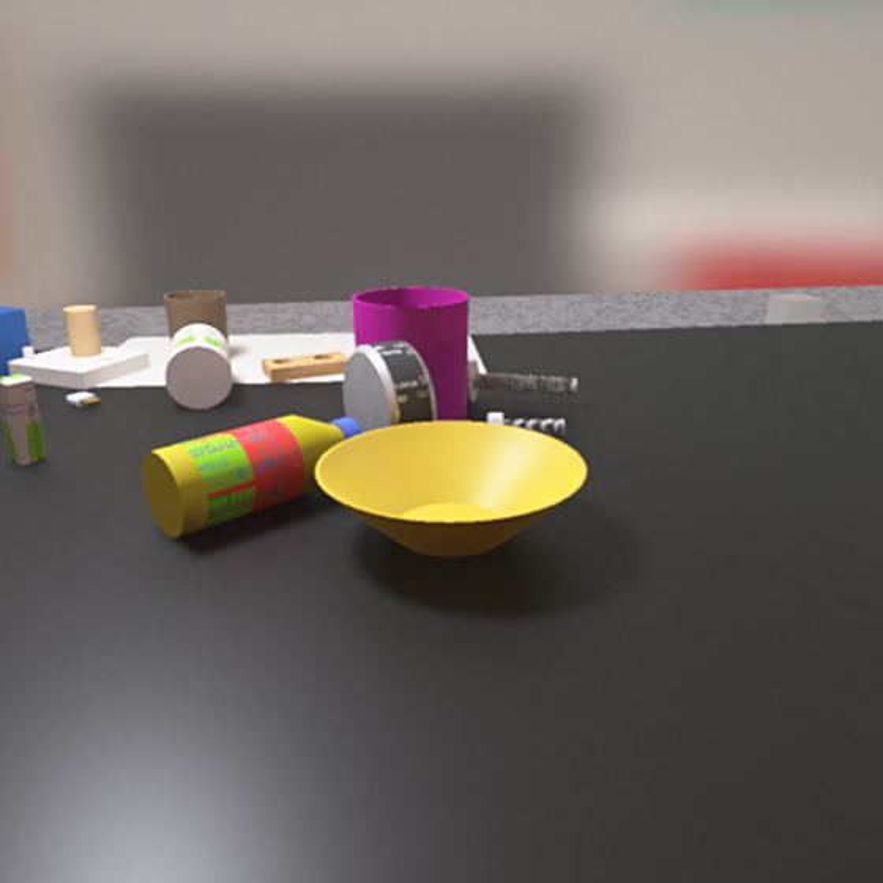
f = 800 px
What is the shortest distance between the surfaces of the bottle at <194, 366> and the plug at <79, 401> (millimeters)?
62mm
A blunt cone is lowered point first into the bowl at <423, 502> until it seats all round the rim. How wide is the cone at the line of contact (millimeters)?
149mm
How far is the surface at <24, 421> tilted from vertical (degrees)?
0°
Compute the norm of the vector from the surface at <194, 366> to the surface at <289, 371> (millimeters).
113mm
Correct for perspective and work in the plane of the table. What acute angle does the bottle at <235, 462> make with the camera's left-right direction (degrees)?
43°
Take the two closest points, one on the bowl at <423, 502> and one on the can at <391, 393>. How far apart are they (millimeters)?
6mm
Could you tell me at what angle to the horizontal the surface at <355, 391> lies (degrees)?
90°
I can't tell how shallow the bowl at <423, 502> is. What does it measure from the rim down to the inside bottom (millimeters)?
40mm
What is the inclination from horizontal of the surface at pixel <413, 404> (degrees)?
76°
